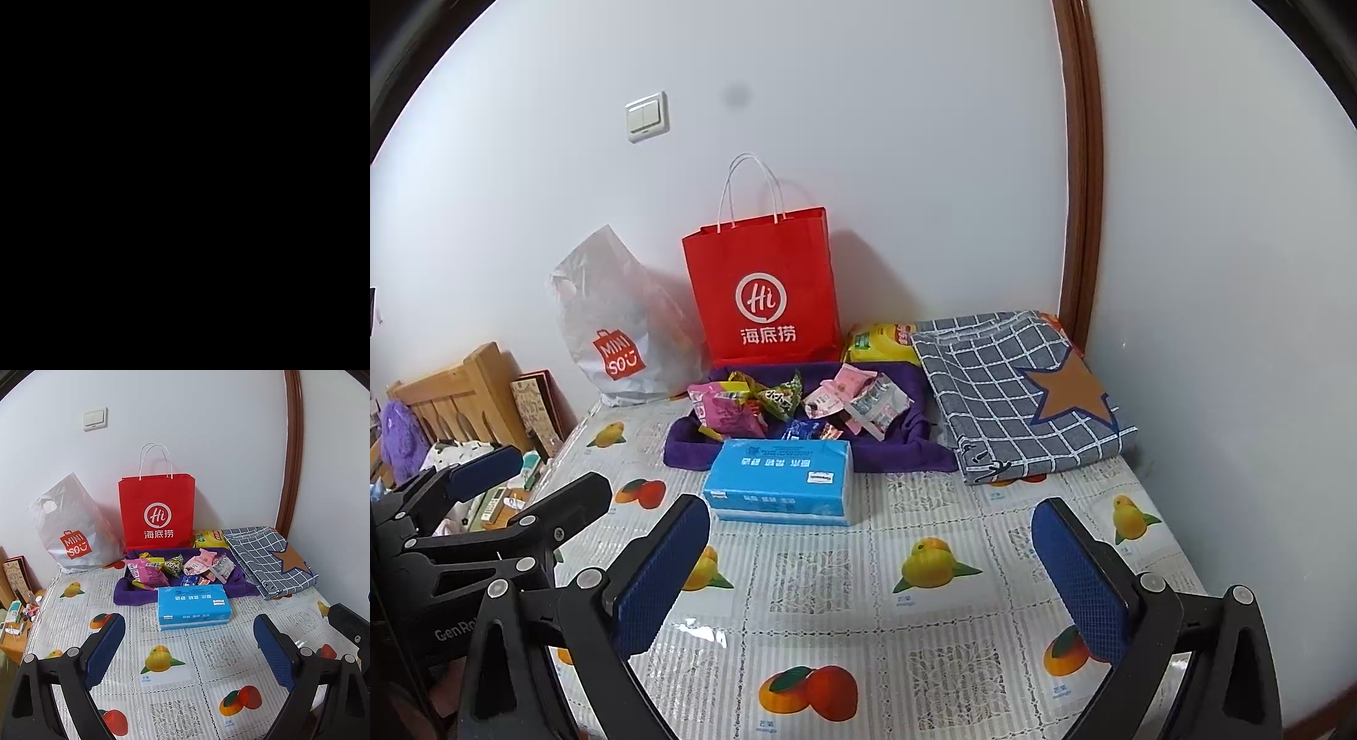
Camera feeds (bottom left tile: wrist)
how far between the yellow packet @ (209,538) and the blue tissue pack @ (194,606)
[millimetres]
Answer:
approximately 354 millimetres
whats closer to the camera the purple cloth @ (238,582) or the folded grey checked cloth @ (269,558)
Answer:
the purple cloth
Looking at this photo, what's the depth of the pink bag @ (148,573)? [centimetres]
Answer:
approximately 42.9 centimetres
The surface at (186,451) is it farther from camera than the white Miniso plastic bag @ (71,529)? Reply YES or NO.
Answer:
YES
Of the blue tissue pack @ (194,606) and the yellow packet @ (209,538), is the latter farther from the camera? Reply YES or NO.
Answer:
YES
